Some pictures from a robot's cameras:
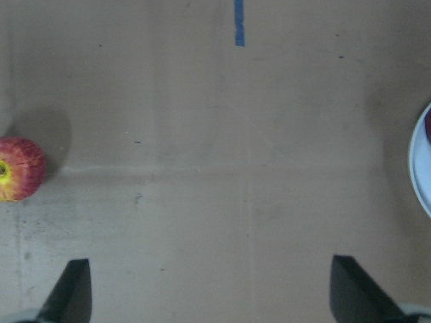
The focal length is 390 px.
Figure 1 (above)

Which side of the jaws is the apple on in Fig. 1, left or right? left
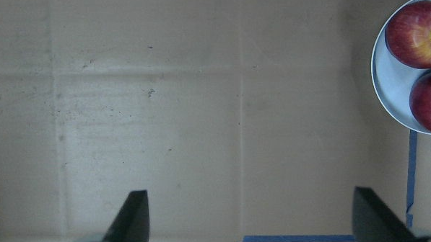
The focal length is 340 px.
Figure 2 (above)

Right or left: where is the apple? right
